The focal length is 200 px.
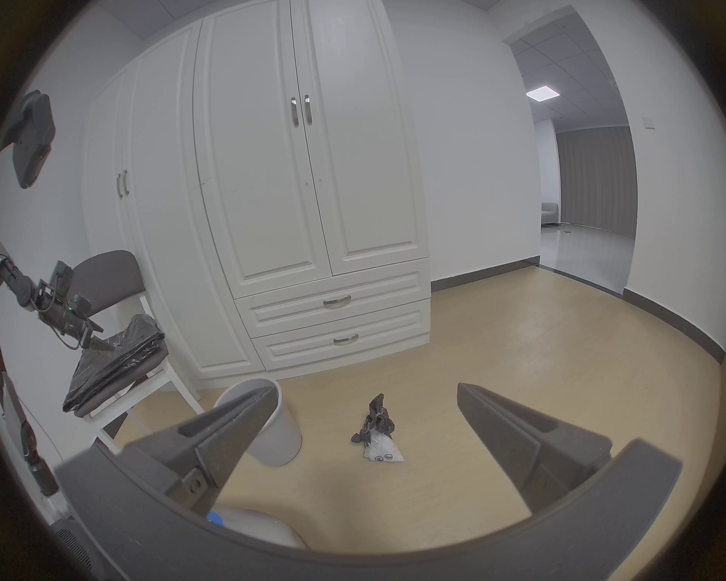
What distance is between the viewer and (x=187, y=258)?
0.580 metres

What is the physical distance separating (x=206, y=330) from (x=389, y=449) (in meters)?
0.826

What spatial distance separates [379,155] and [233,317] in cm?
82.6

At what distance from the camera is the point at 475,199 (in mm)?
1267

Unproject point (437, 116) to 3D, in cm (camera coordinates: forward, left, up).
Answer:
(100.0, -50.9, 117.9)

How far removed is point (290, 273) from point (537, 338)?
120.0 centimetres

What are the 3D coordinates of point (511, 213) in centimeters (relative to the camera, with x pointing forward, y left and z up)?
(138.0, -130.3, 67.4)

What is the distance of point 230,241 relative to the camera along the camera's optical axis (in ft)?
1.973

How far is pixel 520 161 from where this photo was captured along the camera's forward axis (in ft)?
4.014

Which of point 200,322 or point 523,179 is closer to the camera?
point 200,322

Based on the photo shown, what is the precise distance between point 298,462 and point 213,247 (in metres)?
0.788

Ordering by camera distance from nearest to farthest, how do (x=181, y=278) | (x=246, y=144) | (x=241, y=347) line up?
(x=246, y=144), (x=181, y=278), (x=241, y=347)

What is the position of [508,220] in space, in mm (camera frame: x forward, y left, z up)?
(1397, -1271, 608)

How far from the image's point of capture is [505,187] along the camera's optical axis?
4.204ft

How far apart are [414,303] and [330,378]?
50.2 centimetres

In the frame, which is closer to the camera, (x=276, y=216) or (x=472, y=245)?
(x=276, y=216)

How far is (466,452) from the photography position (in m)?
0.434

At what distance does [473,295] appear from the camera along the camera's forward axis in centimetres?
133.4

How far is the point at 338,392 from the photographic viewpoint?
761 mm

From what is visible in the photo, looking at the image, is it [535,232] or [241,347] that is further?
[535,232]

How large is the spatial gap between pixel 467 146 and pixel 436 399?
62.86 inches

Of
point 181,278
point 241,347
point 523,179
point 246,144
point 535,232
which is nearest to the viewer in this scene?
point 246,144

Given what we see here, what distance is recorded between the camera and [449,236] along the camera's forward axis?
4.376 ft
